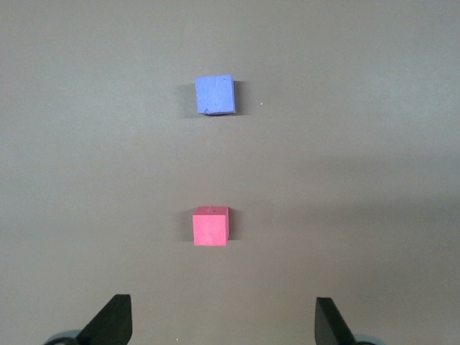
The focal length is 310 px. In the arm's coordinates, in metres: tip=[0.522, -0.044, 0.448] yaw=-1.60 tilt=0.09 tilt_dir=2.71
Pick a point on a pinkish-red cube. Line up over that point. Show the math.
Pinkish-red cube: at (209, 219)
Where the gripper would land: (246, 189)
Error right in the image ~ -0.065 m
Error up in the image ~ -0.046 m
Image right, in the arm's axes = (cos(yaw), sin(yaw)) = (cos(-1.60), sin(-1.60)) = (-0.029, -1.000)
Image up, in the arm's axes = (-sin(yaw), cos(yaw)) = (1.000, -0.029)
Move = error right * image right + error up * image up = -0.065 * (-0.029, -1.000) + (-0.046) * (1.000, -0.029) = (-0.044, 0.066) m
Target = tip + move = (0.522, -0.044) + (-0.044, 0.066) = (0.478, 0.022) m
Length of the move = sqrt((-0.044)**2 + 0.066**2) = 0.079 m
Lined up before moving (within 0.02 m)? 0.079 >= 0.02, so no
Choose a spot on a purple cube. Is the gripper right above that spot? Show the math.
Purple cube: at (214, 89)
Where the gripper would land: (246, 189)
Error right in the image ~ -0.048 m
Error up in the image ~ 0.178 m
Image right, in the arm's axes = (cos(yaw), sin(yaw)) = (cos(-1.60), sin(-1.60)) = (-0.029, -1.000)
Image up, in the arm's axes = (-sin(yaw), cos(yaw)) = (1.000, -0.029)
Move = error right * image right + error up * image up = -0.048 * (-0.029, -1.000) + 0.178 * (1.000, -0.029) = (0.179, 0.043) m
Target = tip + move = (0.522, -0.044) + (0.179, 0.043) = (0.701, -0.001) m
Length of the move = sqrt(0.179**2 + 0.043**2) = 0.184 m
Lined up (within 0.02 m)? 0.184 >= 0.02, so no
